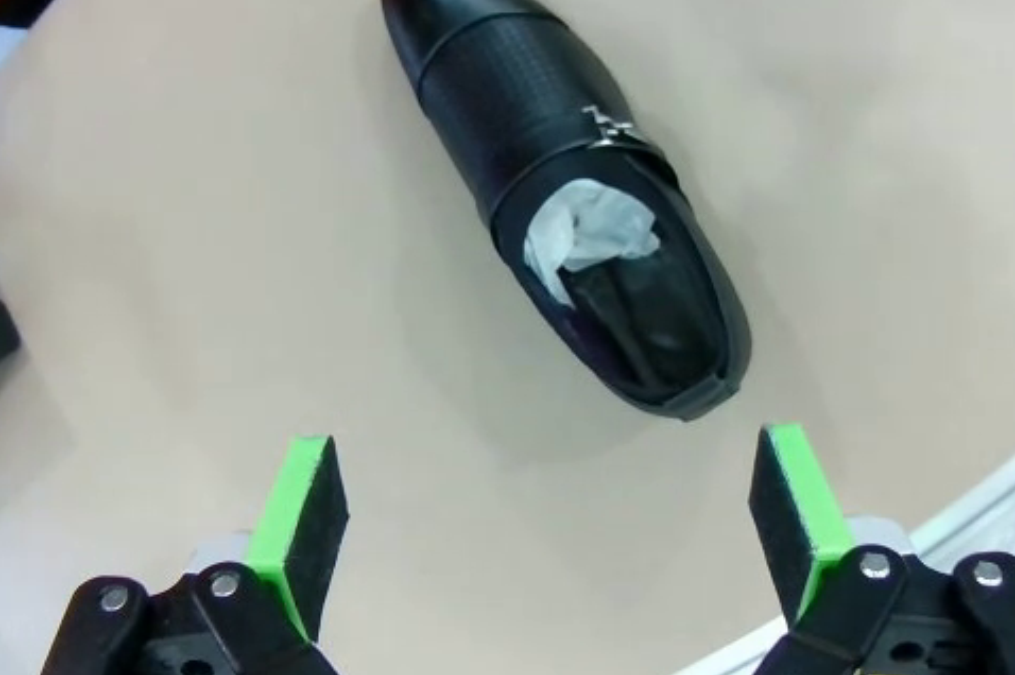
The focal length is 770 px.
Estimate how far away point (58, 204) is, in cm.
46.4
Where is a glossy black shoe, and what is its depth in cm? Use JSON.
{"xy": [529, 115], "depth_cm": 33.1}
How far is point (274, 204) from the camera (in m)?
0.432
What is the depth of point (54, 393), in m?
0.467
